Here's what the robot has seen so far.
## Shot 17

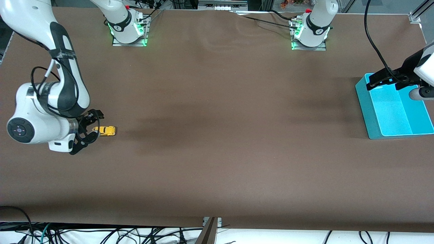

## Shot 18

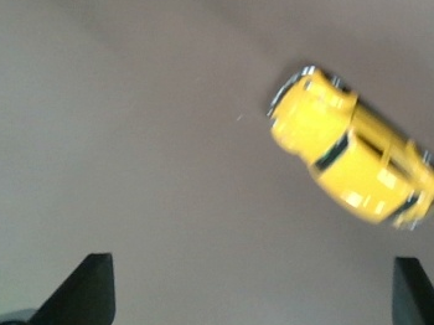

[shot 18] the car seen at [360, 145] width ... 5 centimeters
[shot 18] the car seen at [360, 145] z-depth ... 25 centimeters
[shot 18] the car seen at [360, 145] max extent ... 11 centimeters
